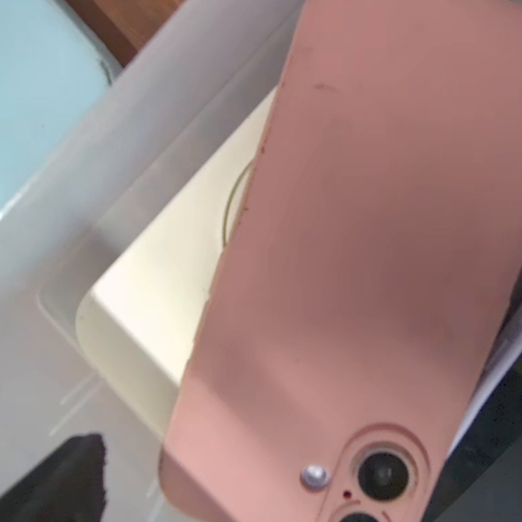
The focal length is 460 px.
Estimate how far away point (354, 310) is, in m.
0.12
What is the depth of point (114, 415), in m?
0.15
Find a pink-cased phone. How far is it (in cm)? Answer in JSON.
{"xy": [438, 85], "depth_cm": 11.9}
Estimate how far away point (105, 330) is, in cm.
14.3
